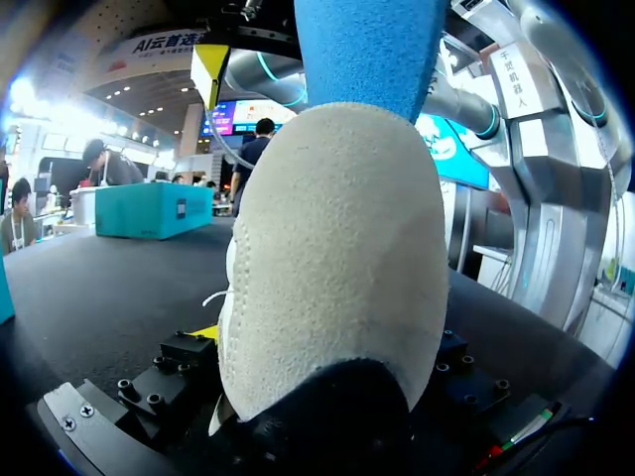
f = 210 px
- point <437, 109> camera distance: 36.8 centimetres.
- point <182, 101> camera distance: 427.1 centimetres.
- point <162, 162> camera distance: 465.6 centimetres.
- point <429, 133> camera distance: 136.6 centimetres.
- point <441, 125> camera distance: 132.9 centimetres.
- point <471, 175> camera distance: 137.5 centimetres.
